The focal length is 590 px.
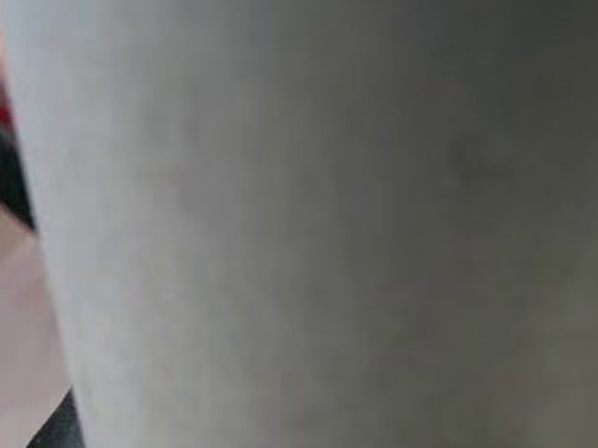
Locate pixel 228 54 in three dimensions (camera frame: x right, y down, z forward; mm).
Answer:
(-5, -13, 45)

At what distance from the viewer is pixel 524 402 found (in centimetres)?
5.5

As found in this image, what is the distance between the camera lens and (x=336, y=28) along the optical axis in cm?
4.4

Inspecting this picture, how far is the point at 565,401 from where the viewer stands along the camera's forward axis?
0.187 feet

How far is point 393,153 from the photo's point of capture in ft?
0.151

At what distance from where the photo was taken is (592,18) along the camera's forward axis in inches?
1.86

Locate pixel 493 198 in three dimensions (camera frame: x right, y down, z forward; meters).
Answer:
(0.015, -0.002, 0.048)

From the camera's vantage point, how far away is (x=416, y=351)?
5.1 cm

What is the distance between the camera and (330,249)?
48mm

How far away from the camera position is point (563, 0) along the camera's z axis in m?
0.046

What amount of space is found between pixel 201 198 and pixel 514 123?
0.082ft

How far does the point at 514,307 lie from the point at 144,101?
35mm

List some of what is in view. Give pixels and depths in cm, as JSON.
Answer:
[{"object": "leg", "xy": [351, 240], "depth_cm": 4.8}]
